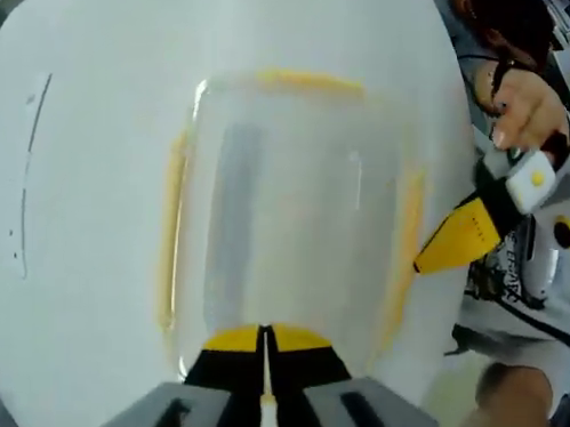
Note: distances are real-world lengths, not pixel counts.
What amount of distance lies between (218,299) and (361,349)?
151 mm

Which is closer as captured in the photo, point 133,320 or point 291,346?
point 291,346

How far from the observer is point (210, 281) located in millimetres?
195

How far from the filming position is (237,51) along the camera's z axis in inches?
7.71

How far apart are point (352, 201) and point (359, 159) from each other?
1.52 inches

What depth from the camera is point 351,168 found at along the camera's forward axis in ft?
0.672

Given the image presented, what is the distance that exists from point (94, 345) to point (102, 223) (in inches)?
6.06

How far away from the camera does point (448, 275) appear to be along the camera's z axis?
21.6 centimetres

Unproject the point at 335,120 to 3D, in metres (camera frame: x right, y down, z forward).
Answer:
(0.047, -0.084, 0.204)

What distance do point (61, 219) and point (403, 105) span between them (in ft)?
1.281

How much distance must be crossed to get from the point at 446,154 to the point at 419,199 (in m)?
0.066

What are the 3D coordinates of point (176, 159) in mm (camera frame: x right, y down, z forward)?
(-94, -48, 192)

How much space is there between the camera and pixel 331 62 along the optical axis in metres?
0.204

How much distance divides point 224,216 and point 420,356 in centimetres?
27.3

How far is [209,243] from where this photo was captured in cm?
19.5

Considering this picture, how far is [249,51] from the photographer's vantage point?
0.646 feet

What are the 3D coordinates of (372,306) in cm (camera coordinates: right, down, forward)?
(8.6, 8.8, 20.8)

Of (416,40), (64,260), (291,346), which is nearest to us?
(291,346)

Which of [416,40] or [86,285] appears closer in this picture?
[86,285]

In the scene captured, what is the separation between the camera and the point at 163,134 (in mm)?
191

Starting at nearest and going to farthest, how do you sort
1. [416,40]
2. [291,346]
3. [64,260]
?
[291,346] < [64,260] < [416,40]

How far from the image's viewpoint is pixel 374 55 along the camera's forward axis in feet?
0.682

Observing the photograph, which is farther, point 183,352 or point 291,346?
point 183,352
